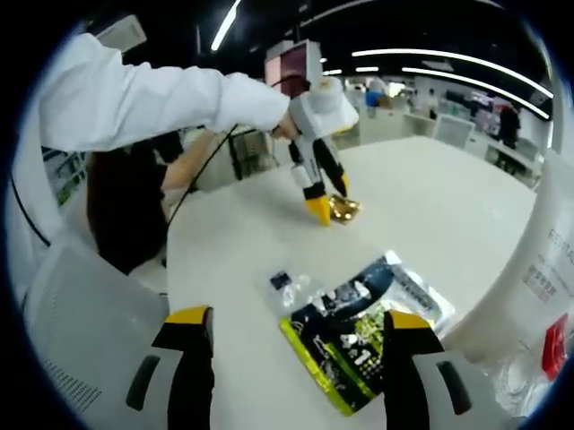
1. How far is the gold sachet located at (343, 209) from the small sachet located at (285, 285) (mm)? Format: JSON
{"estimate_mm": 162}
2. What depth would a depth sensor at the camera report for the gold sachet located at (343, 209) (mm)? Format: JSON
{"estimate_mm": 309}
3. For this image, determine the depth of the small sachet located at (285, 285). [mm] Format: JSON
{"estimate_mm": 212}
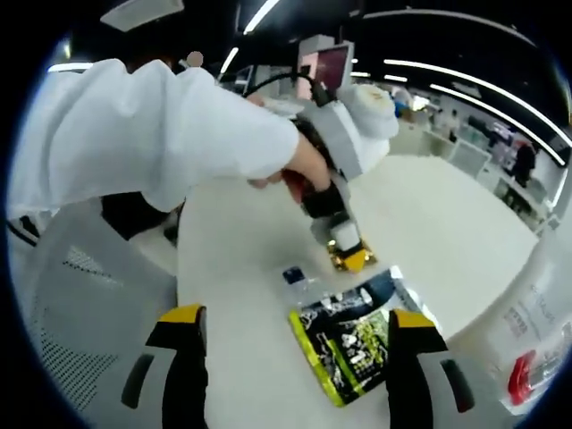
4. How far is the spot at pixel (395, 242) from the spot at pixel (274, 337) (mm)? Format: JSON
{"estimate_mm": 234}
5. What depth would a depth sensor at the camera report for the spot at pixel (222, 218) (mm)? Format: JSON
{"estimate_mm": 313}
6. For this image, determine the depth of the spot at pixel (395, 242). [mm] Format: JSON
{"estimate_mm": 283}
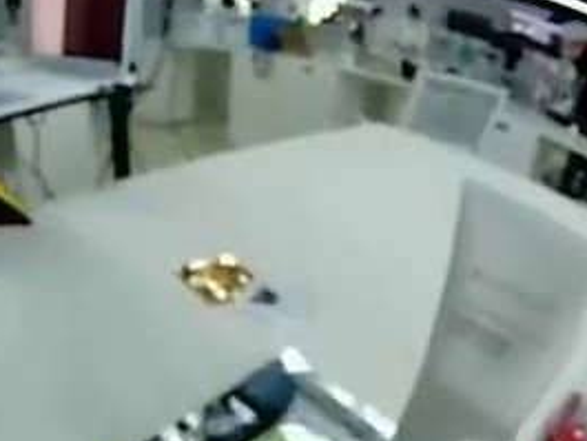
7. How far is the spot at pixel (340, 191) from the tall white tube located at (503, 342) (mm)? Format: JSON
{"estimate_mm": 534}
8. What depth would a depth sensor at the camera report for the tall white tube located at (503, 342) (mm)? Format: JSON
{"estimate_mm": 149}
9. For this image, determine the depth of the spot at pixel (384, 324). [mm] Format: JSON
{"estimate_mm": 398}
